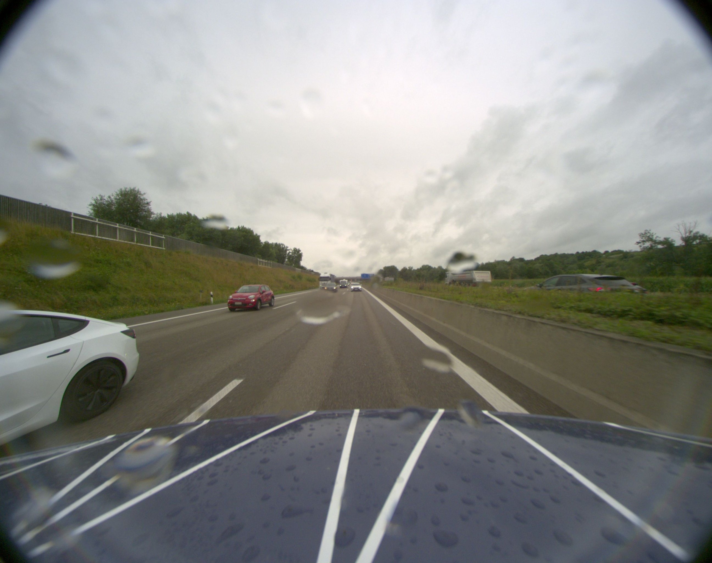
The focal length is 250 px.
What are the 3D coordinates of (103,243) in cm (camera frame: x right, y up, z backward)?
(-2332, 376, -2301)

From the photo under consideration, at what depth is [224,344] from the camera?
7209 mm

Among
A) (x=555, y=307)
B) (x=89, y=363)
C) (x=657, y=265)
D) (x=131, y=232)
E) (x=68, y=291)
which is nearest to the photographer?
(x=89, y=363)

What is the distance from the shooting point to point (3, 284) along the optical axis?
507 inches

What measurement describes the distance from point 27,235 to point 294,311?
20.0 metres

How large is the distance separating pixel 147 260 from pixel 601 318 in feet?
107

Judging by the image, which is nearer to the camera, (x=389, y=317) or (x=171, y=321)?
(x=389, y=317)

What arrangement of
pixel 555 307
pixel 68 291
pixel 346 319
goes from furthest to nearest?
pixel 68 291 → pixel 346 319 → pixel 555 307

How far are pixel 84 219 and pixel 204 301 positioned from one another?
544 inches

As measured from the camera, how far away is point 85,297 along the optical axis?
15.4 meters

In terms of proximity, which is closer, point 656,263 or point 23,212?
point 23,212

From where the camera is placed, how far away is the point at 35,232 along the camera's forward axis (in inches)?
716

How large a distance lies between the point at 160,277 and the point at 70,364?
2698cm

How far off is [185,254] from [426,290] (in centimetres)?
3314

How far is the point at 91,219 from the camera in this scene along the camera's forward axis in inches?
935

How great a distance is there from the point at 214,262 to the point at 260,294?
1117 inches

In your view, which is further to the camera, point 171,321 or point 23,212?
point 23,212

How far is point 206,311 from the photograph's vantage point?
16.9 meters

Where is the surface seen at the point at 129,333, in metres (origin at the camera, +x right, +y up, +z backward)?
(-3.60, -0.78, -3.95)

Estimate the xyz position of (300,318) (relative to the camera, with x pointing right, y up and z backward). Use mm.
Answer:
(-2695, -1644, -11914)

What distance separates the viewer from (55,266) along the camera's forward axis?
56.1ft

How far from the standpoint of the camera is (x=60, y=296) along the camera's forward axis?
566 inches

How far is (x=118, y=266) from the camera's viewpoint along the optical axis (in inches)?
830
